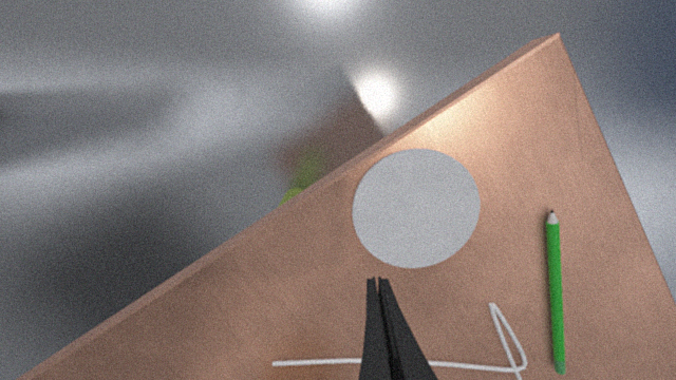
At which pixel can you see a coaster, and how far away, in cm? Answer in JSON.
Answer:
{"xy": [415, 208], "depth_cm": 21.0}

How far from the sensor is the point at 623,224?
21.7cm

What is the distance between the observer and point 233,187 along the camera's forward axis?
3.380 ft

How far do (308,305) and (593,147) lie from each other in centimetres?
22.1

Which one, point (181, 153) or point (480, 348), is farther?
point (181, 153)

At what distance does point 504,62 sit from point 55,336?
169.0 centimetres

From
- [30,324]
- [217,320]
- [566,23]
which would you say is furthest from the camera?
[30,324]

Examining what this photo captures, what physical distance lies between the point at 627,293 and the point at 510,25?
0.889 metres

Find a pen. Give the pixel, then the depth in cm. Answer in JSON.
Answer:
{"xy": [556, 291], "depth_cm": 22.5}

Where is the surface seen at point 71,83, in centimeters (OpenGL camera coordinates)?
(-79.7, 31.7, -94.0)

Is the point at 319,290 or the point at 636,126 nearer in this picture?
the point at 319,290

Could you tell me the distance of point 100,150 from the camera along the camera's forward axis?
998 mm

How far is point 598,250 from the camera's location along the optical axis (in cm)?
22.3

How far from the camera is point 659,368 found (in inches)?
9.94

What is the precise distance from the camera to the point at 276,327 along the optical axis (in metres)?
0.244

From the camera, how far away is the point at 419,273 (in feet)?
0.752

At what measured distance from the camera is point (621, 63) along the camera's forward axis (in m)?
0.912

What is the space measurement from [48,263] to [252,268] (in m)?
1.330

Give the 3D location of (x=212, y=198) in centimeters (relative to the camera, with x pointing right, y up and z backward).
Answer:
(-41.5, -3.0, -104.3)
